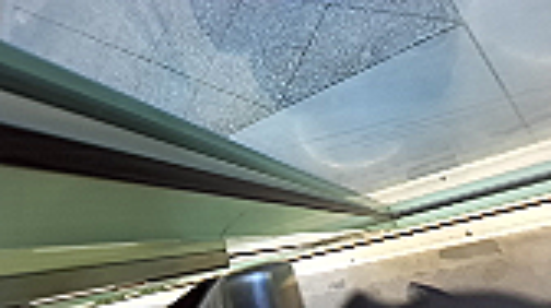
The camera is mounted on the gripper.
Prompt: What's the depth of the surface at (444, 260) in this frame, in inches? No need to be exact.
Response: 38 in or so.

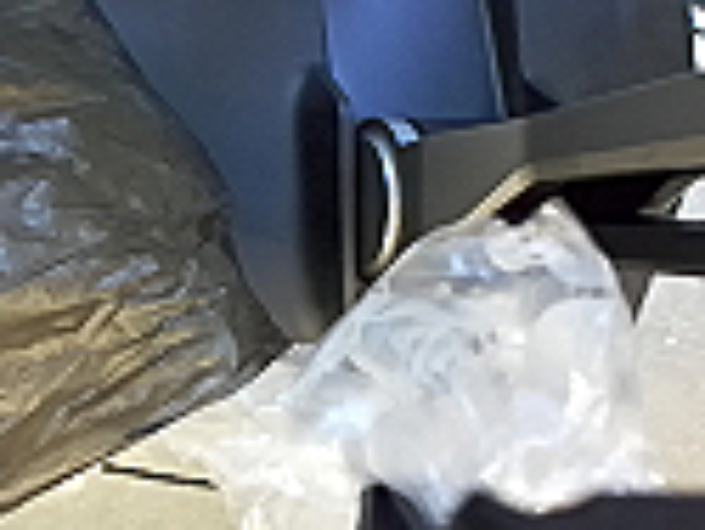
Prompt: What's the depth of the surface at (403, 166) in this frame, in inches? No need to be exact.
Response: 13 in or so.

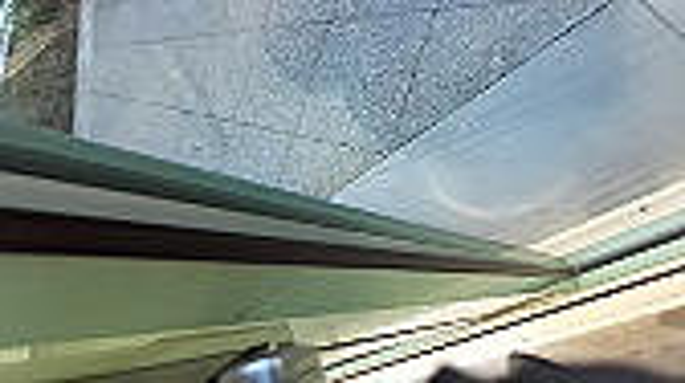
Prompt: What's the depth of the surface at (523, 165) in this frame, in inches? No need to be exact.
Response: 37 in or so.

